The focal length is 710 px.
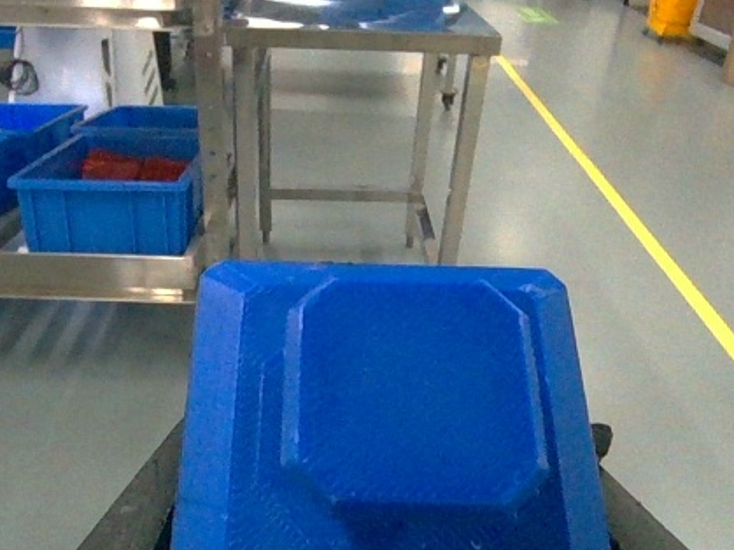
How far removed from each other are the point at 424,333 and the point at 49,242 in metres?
1.51

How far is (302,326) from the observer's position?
6.9 cm

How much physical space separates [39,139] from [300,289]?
1.99 meters

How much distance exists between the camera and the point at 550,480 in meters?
0.08

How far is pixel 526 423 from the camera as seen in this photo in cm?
7.1

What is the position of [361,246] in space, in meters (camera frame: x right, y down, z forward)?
(-0.022, -0.094, 2.345)

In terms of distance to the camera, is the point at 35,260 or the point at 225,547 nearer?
the point at 225,547

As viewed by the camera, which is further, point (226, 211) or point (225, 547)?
point (226, 211)

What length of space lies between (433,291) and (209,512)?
32 mm

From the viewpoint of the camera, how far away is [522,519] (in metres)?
0.07

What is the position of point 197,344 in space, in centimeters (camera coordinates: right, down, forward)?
(-1.8, 0.7, 7.4)

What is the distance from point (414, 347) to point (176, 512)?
0.095 ft

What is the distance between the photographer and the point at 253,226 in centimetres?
166.8

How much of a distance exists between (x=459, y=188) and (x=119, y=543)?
157.7cm

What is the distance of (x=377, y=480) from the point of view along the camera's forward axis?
0.206 feet

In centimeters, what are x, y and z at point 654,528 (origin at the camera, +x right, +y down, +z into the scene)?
(2.9, 2.6, 7.5)

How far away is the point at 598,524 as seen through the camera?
0.07 meters

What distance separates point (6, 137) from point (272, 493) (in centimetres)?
194.6

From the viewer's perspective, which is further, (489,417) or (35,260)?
(35,260)

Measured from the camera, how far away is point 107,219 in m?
1.41

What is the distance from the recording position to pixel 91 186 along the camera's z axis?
1.37 meters
